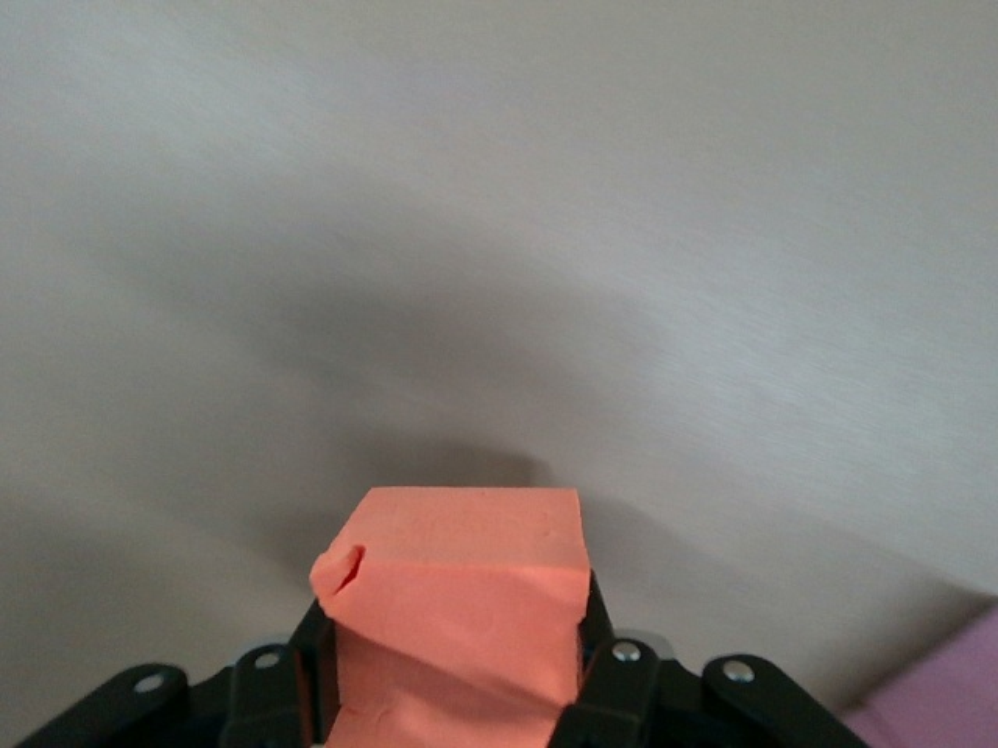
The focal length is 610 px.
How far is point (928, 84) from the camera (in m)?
0.185
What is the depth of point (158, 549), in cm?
22.6
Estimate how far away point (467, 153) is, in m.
0.201
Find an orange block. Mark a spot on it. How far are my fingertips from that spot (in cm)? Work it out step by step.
Where the fingertips would meet: pixel (462, 596), depth ~ 16.4 cm
Orange block: pixel (452, 591), depth ~ 12.6 cm
Ahead = object depth - fingertip depth = 12.6 - 16.4 = -3.8 cm
Right of the fingertips ~ 0.0 cm
Down from the fingertips ~ -1.5 cm
Straight-line distance = sqrt(ahead**2 + right**2 + down**2) = sqrt((-3.8)**2 + 0.0**2 + (-1.5)**2) = 4.1 cm
